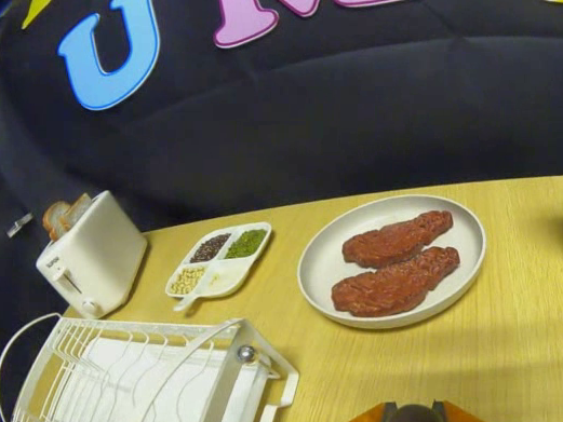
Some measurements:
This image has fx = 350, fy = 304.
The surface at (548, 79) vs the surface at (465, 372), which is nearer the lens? surface at (465, 372)
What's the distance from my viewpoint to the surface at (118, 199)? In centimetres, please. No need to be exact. 82
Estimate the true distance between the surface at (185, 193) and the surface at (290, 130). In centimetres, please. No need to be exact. 29
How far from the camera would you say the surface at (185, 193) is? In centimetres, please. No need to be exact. 73
